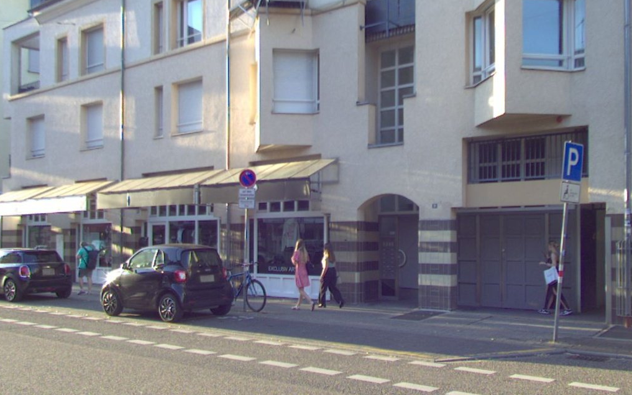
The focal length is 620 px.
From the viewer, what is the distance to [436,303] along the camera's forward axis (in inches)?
550

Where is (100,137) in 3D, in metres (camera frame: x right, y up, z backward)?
(-7.82, 2.12, -22.49)

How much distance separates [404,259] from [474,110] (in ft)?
14.2

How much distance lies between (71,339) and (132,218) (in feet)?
36.5

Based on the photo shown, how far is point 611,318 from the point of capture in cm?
1277

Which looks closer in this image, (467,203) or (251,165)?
(467,203)

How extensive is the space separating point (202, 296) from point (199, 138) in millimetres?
7440

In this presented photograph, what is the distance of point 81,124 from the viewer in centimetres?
2303

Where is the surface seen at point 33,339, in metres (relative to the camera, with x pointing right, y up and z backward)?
(-4.51, -2.20, -9.69)

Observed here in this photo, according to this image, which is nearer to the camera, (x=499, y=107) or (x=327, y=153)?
(x=499, y=107)

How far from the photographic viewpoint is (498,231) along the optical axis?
48.3 feet

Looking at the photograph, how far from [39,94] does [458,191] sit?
60.2 ft

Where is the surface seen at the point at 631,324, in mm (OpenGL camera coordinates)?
(5802, -2274, -11455)

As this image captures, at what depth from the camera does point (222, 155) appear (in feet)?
60.1

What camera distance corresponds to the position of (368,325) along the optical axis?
1234 centimetres

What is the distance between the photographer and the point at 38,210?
22.0 m

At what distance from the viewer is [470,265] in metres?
15.1

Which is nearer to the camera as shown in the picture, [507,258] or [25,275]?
[507,258]

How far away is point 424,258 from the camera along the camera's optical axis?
14.2 meters

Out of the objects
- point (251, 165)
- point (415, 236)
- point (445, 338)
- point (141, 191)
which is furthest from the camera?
point (141, 191)

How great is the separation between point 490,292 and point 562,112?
451cm

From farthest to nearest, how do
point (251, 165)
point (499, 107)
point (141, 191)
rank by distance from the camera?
1. point (141, 191)
2. point (251, 165)
3. point (499, 107)

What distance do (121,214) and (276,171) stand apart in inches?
291
